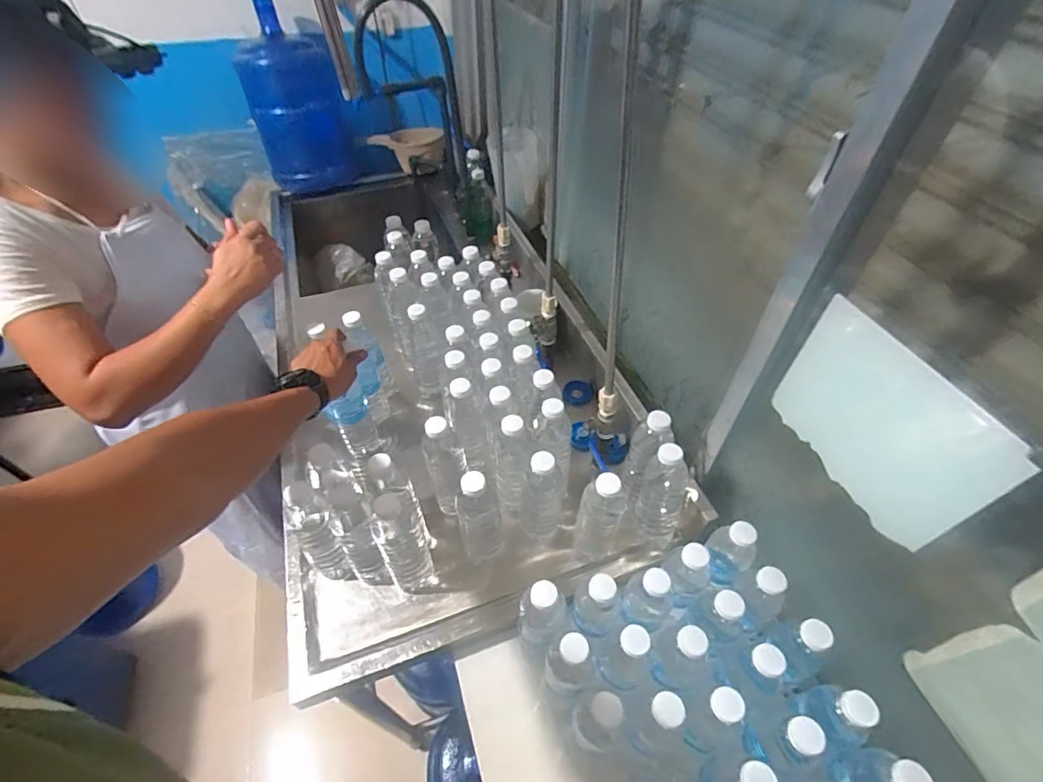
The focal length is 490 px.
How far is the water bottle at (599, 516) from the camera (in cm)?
70.5
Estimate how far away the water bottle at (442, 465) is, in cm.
76.7
